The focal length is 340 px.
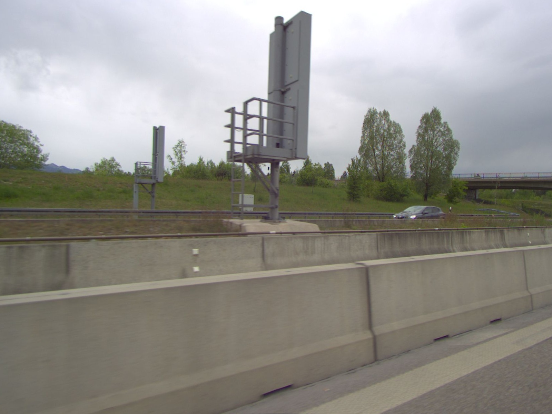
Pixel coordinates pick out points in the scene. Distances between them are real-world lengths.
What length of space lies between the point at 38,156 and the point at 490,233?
1470 inches

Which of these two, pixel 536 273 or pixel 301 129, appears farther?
pixel 301 129

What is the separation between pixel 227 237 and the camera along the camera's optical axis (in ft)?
22.4

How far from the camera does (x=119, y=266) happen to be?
18.5 feet

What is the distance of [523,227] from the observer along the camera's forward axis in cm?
1404

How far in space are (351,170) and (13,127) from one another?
35.6 metres

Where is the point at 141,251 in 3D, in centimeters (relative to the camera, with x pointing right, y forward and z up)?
(-230, 586, -74)

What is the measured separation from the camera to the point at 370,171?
51.9 m

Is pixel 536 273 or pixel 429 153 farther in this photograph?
pixel 429 153

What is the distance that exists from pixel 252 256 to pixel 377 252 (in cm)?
375

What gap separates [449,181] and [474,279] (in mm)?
54337

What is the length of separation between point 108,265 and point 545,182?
90533 millimetres

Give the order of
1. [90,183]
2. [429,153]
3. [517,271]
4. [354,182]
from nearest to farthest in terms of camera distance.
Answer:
[517,271] < [90,183] < [354,182] < [429,153]

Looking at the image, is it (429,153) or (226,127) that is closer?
(226,127)

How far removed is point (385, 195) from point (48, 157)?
4132 cm

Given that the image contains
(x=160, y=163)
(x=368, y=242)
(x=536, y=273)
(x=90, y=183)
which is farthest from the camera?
(x=90, y=183)

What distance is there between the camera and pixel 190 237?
6731 millimetres

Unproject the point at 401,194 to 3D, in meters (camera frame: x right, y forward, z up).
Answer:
(18.35, 49.48, 1.84)

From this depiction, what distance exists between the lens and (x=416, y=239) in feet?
32.5

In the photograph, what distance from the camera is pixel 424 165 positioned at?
52.0 m

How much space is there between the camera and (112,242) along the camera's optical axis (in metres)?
5.65

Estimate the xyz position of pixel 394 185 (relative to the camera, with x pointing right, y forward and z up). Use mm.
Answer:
(17033, 48559, 2929)

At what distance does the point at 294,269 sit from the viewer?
7357mm
